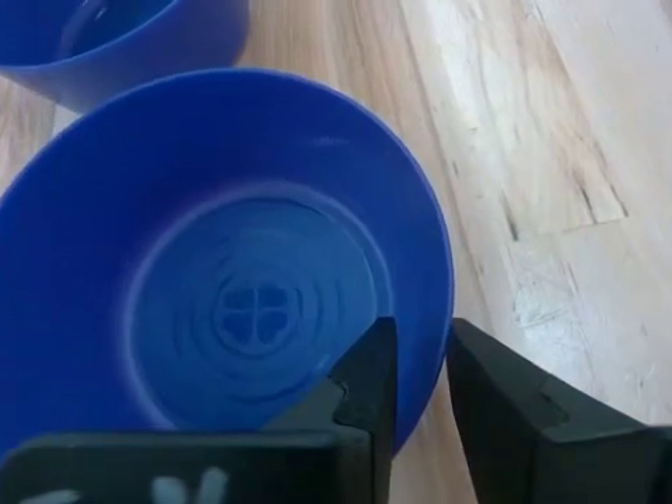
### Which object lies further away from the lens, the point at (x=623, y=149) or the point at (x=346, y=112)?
point at (x=623, y=149)

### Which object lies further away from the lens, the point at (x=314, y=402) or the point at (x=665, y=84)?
point at (x=665, y=84)

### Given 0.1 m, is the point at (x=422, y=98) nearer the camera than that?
No

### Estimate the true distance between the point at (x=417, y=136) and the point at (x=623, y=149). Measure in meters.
0.07

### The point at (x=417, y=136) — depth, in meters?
0.17

